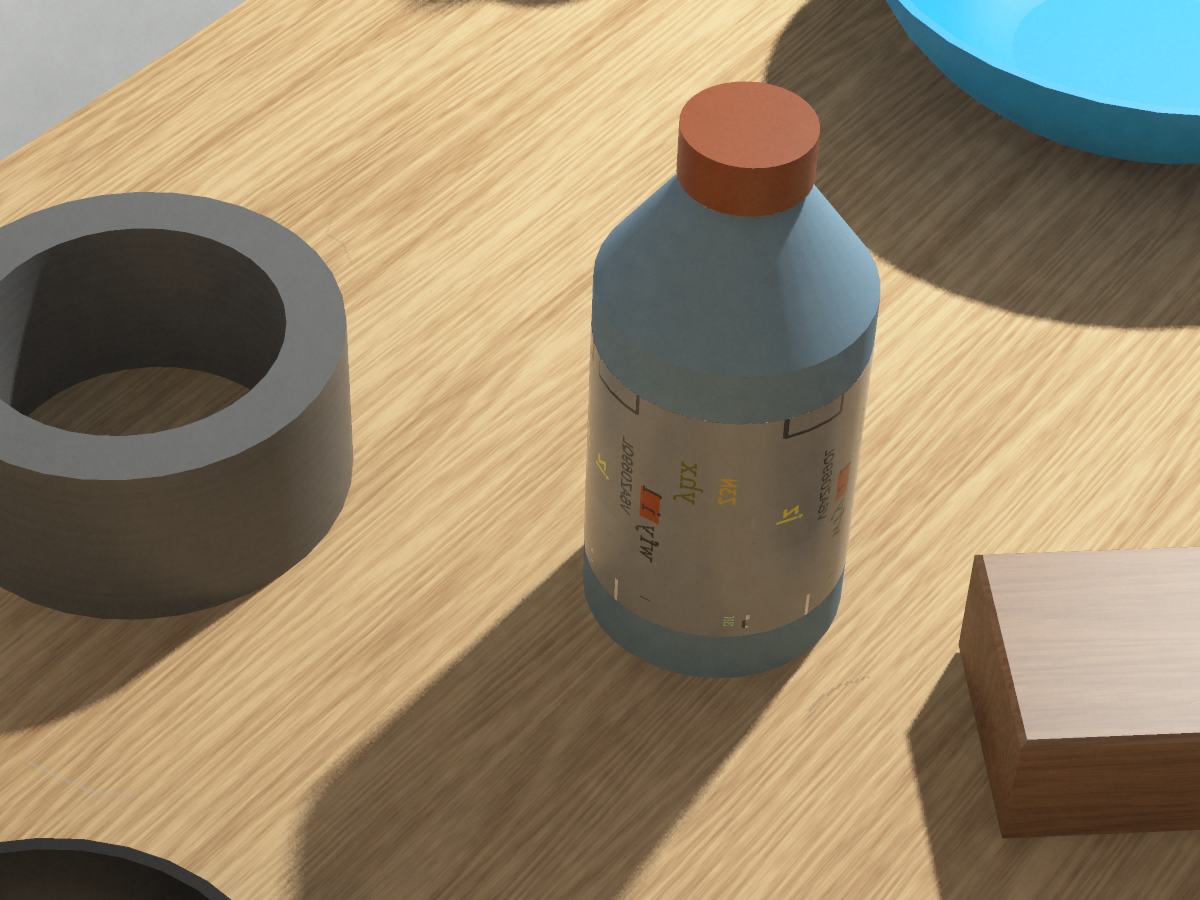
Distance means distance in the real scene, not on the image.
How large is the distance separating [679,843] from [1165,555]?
0.437 feet

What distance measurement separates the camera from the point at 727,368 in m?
0.588

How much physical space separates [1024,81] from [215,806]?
0.300 m

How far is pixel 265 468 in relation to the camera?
649mm

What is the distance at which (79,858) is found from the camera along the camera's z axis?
0.577 metres

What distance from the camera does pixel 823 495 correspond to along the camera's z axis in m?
0.625

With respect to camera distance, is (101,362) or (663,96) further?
(663,96)

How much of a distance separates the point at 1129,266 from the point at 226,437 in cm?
27.3

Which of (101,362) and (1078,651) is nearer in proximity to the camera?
(1078,651)

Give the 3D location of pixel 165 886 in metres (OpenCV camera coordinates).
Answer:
(-0.091, 0.091, 0.573)

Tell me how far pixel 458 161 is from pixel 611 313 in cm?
20.8

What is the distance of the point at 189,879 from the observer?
571mm

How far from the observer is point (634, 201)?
785 millimetres

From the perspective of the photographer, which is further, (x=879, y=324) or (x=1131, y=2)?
(x=1131, y=2)

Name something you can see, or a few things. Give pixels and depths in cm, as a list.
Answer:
- bottle (727,396): 59.2 cm

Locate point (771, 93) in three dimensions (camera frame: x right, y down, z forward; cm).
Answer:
(3.7, -7.7, 58.9)

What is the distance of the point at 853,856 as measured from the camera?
0.620m

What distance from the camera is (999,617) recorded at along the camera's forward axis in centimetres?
62.7
